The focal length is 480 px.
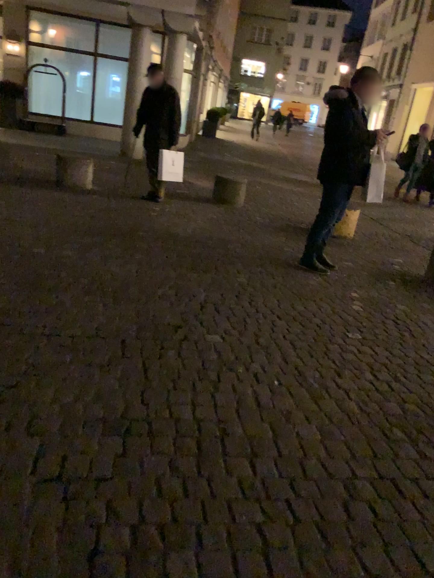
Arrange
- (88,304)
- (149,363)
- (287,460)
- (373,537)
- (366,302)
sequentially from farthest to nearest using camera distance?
(366,302) > (88,304) > (149,363) > (287,460) > (373,537)

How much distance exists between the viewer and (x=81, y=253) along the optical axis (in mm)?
3965

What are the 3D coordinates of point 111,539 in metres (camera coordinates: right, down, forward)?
(-0.31, 0.76, 1.40)

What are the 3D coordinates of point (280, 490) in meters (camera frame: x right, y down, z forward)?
(0.23, 0.74, 1.71)

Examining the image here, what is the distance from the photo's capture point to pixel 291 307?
3.51 m

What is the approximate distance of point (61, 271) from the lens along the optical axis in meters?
3.50

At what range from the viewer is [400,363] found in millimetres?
2865

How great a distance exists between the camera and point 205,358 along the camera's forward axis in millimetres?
2549

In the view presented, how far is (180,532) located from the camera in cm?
147

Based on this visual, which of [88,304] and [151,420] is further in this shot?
[88,304]

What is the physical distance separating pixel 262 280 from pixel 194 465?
2.37 meters

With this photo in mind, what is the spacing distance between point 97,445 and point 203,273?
7.47 ft

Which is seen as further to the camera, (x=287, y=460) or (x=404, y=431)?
(x=404, y=431)

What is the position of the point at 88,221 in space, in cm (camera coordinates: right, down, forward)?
(-132, -64, 493)

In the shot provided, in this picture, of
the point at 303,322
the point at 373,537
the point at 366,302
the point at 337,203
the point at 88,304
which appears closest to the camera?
the point at 373,537

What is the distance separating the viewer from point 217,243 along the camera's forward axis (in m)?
4.81

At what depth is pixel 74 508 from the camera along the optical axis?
149 cm

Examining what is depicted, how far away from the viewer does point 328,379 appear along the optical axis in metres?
2.55

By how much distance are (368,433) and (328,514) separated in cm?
58

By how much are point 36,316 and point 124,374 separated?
78 centimetres

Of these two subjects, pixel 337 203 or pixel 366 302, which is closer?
pixel 366 302

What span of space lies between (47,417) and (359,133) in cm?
338

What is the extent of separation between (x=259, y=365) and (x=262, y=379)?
0.14 metres
